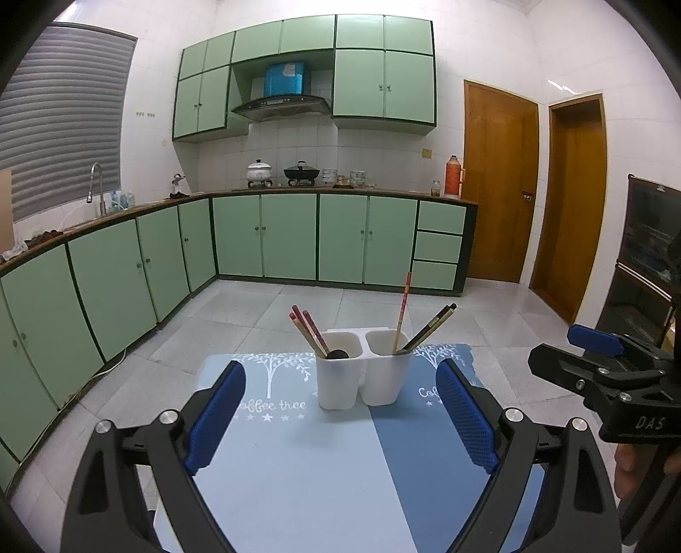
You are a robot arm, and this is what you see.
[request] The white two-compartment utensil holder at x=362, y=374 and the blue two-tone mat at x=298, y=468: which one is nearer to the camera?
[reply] The blue two-tone mat.
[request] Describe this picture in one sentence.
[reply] A gripper with blue pads faces a white holder of chopsticks on a blue table covering, in a kitchen with green cabinets.
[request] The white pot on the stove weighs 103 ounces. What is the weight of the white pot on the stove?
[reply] The white pot weighs 103 ounces.
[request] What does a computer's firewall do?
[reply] A firewall monitors network traffic and blocks connections that its rules don't allow.
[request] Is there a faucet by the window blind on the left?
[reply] Yes, there is a faucet on the counter near the blind.
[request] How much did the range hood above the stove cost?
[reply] The photo can't tell me what the range hood cost.
